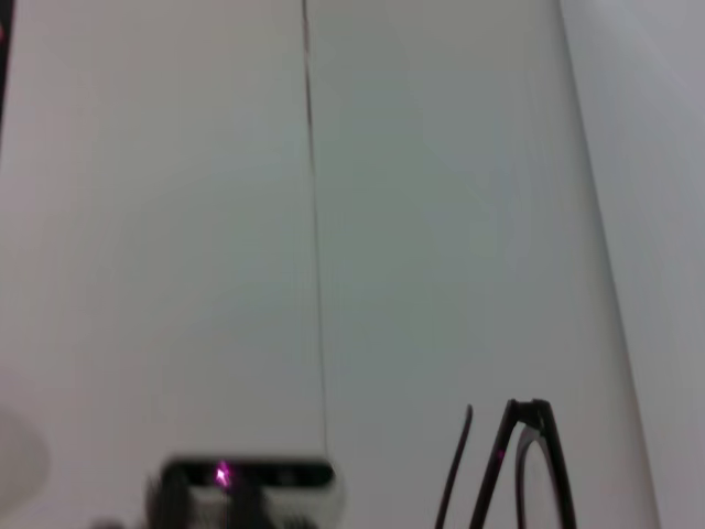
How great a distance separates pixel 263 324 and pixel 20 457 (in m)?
0.276

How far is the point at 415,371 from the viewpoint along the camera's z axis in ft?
2.481

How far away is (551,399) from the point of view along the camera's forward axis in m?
0.763

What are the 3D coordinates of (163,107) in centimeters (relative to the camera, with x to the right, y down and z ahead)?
(-22.5, -18.2, 77.1)

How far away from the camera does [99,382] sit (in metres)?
0.707

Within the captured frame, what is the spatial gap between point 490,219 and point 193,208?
35.1cm

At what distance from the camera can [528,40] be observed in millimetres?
864

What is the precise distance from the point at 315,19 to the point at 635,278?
48.6 cm

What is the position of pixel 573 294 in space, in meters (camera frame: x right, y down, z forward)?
(0.255, 0.034, 0.800)

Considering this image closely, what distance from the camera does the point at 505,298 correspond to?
0.789m

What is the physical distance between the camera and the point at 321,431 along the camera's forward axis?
2.384 feet

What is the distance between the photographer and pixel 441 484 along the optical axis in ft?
2.384

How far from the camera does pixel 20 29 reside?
2.513 ft

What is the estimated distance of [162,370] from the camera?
28.27 inches

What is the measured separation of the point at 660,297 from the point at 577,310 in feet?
0.328

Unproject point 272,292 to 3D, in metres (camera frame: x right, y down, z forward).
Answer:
(-0.099, 0.030, 0.755)

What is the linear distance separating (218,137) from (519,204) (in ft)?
1.210

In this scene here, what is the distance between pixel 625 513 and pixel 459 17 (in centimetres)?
61.8
